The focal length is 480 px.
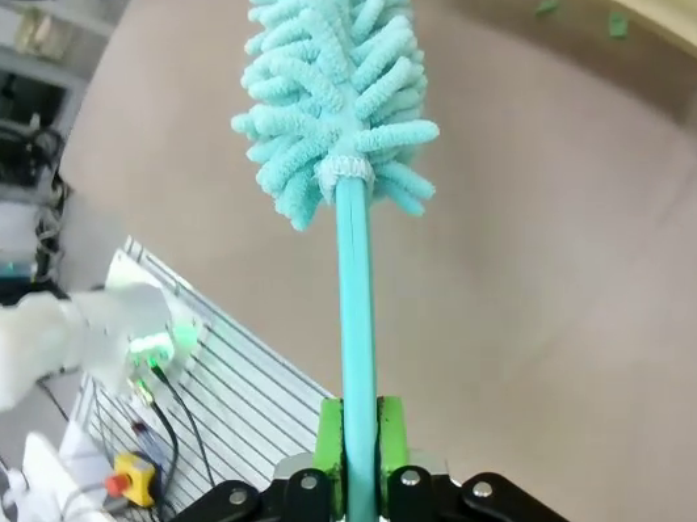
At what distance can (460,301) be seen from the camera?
439 mm

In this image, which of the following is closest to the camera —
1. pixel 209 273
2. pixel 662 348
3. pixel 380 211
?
pixel 662 348

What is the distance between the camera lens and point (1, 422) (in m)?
2.316

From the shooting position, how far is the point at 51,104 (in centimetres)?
170.9

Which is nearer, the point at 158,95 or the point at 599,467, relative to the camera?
the point at 599,467

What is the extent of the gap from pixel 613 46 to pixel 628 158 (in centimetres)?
11.4

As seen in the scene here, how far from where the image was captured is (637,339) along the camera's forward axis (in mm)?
374

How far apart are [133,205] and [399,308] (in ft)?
1.289

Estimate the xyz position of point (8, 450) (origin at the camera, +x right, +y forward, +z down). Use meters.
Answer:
(-2.183, 2.298, 1.191)

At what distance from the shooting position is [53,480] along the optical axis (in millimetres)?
734

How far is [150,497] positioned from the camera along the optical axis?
0.722m

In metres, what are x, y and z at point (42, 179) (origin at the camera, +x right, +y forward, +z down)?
(-1.389, 1.825, -0.396)

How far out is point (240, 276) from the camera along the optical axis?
0.531m

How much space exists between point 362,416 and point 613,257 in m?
0.358

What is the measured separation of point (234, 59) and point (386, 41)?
1.528ft

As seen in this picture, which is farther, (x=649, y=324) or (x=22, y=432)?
(x=22, y=432)

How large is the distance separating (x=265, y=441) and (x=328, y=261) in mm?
348

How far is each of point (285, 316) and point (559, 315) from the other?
0.930 feet

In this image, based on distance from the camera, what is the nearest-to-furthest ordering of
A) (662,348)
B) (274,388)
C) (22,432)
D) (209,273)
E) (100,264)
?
(662,348)
(209,273)
(274,388)
(100,264)
(22,432)

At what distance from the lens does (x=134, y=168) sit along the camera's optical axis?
60.1 cm

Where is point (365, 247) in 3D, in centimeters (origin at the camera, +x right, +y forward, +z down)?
(0.5, 13.1, -0.4)

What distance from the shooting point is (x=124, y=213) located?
60.9 cm

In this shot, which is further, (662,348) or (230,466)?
(230,466)
